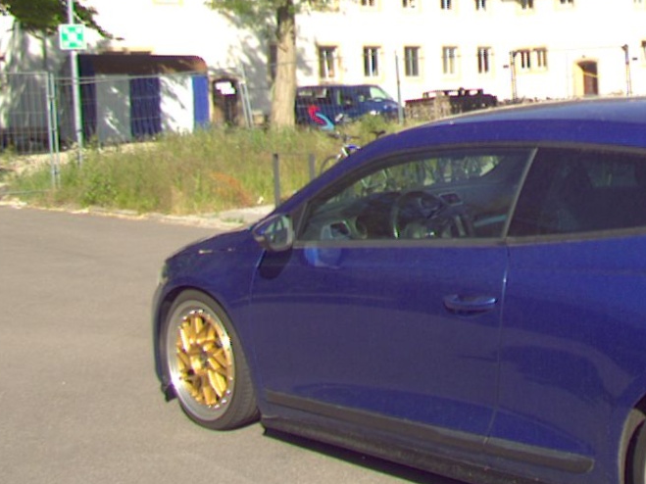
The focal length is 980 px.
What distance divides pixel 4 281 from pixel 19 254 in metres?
1.59

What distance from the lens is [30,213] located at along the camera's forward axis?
46.1 ft

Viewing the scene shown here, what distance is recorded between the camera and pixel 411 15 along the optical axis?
48873 mm

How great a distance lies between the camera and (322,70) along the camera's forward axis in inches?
1811

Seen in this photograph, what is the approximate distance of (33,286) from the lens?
7.93 meters

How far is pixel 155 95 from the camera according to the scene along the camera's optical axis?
28.3 metres

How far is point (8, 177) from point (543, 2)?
1531 inches

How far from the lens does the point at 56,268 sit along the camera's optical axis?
347 inches

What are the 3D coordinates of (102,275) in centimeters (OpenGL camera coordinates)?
(-171, -24, -814)

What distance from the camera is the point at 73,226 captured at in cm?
1193

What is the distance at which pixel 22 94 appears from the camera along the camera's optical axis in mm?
37868

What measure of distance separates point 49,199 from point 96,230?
445 centimetres

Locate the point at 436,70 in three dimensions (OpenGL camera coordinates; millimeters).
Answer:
(6004, 8733, -50202)

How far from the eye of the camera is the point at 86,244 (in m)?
10.2

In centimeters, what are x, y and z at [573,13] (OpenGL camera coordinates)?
(1314, 1163, -4923)
